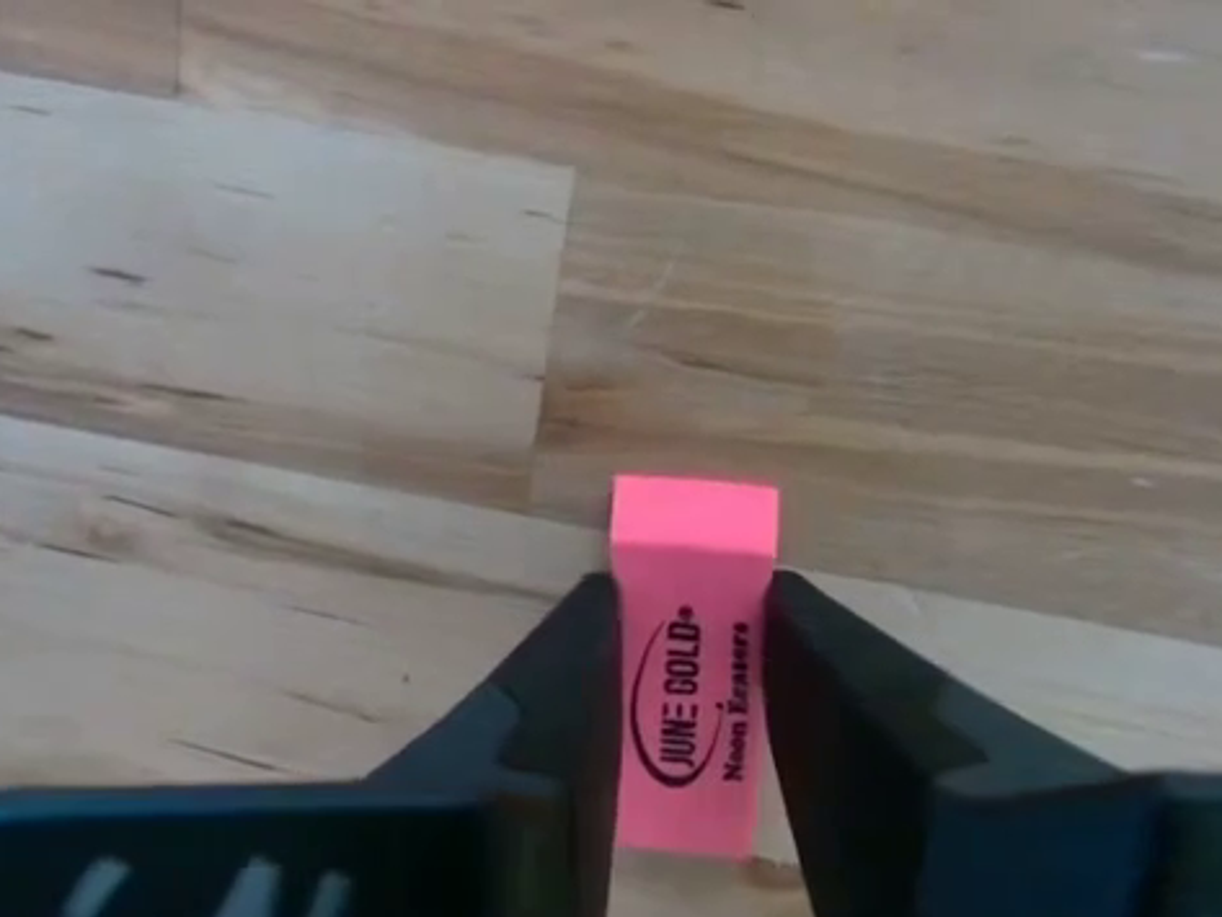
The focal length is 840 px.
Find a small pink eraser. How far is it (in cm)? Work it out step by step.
Pixel: (696, 528)
Endpoints: (671, 850), (697, 482)
Size in pixels = sqrt((697 - 671)^2 + (850 - 482)^2) = 369 px
True size: about 4.4 cm
Depth = focal length * true size / size in pixels = 840 * 4.4 / 369 = 10.0 cm
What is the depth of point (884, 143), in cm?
8.9
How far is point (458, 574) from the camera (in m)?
0.102
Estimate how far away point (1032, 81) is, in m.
0.087
